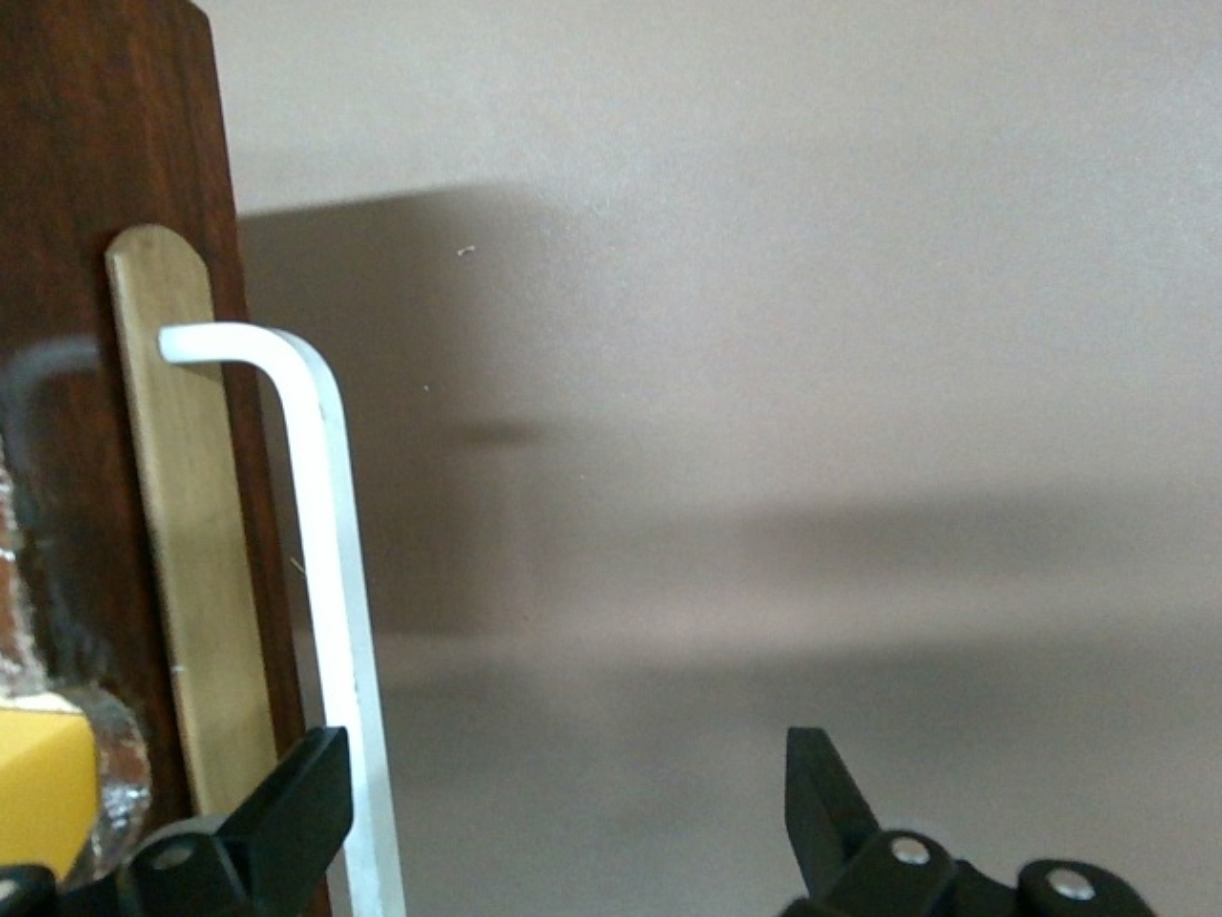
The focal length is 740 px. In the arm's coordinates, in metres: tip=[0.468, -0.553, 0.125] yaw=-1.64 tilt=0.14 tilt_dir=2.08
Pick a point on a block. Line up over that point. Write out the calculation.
Block: at (44, 803)
Where the gripper would land: (631, 567)
Gap right in the picture: about -0.084 m
Gap up in the picture: about 0.011 m, ignoring height (the point only appears below the landing spot because of the viewpoint)
Picture right, in the arm's axes = (cos(yaw), sin(yaw)) = (cos(-1.64), sin(-1.64)) = (-0.069, -0.998)
Picture up, in the arm's axes = (-sin(yaw), cos(yaw)) = (0.998, -0.069)
Move = gap right * picture right + gap up * picture up = -0.084 * (-0.069, -0.998) + 0.011 * (0.998, -0.069) = (0.017, 0.083) m
Goal = tip + move = (0.468, -0.553) + (0.017, 0.083) = (0.485, -0.470) m
Length of the move = sqrt(0.017^2 + 0.083^2) = 0.085 m
Lined up to begin with (within 0.02 m)? 0.085 >= 0.02, so no
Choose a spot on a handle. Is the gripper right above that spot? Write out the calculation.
Handle: at (335, 593)
Where the gripper would land: (631, 567)
Gap right in the picture: about -0.042 m
Gap up in the picture: about 0.041 m, ignoring height (the point only appears below the landing spot because of the viewpoint)
Picture right, in the arm's axes = (cos(yaw), sin(yaw)) = (cos(-1.64), sin(-1.64)) = (-0.069, -0.998)
Picture up, in the arm's axes = (-sin(yaw), cos(yaw)) = (0.998, -0.069)
Move = gap right * picture right + gap up * picture up = -0.042 * (-0.069, -0.998) + 0.041 * (0.998, -0.069) = (0.044, 0.039) m
Goal = tip + move = (0.468, -0.553) + (0.044, 0.039) = (0.512, -0.514) m
Length of the move = sqrt(0.044^2 + 0.039^2) = 0.059 m
Lined up (within 0.02 m)? 0.059 >= 0.02, so no
